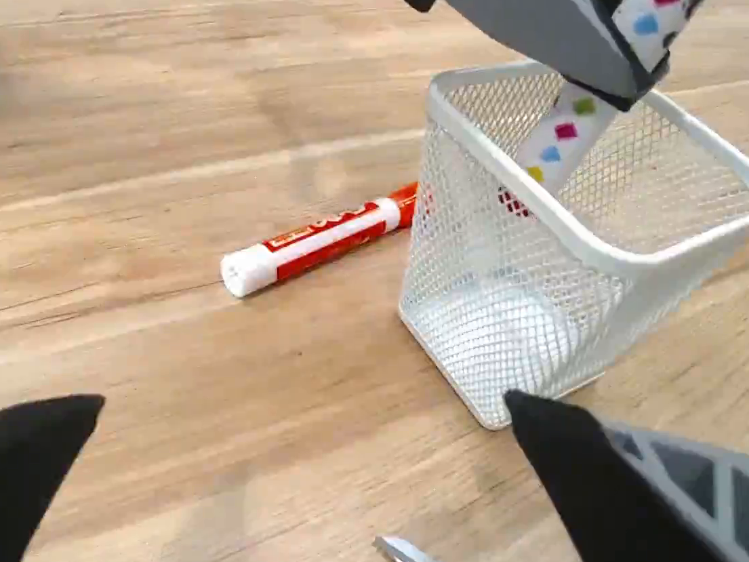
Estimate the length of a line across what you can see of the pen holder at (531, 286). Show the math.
Physical span: about 13.3 cm
Opposite edges: (405, 324), (664, 96)
Span in the image = sqrt((664 - 405)^2 + (324 - 96)^2) = 345 px
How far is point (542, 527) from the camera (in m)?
0.22
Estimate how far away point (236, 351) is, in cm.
26.2
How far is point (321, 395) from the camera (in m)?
0.25
